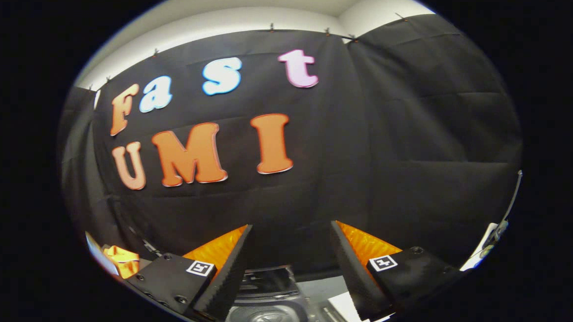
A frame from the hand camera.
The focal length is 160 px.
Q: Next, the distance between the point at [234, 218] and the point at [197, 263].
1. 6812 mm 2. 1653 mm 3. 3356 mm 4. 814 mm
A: 4
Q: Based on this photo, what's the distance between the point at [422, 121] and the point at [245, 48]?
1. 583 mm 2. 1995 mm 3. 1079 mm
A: 3
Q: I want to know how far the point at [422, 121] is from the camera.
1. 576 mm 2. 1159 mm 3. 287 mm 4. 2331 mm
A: 1
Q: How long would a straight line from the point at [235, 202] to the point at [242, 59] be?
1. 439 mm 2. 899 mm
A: 2
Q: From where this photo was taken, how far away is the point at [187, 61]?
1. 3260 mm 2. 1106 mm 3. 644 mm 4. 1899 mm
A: 3
